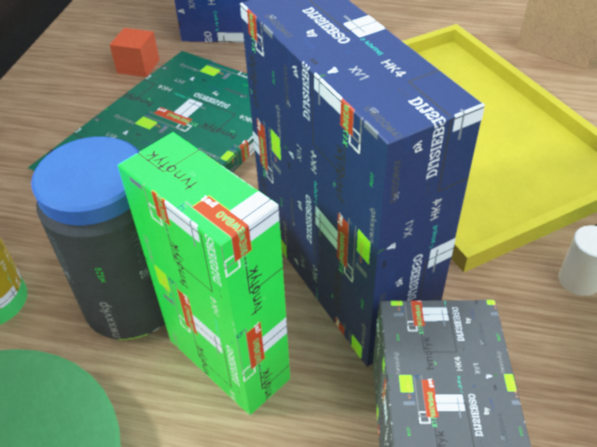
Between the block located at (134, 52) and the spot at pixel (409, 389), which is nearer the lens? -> the spot at pixel (409, 389)
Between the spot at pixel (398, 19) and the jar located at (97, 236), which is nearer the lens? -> the jar located at (97, 236)
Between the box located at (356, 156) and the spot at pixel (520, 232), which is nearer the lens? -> the box located at (356, 156)
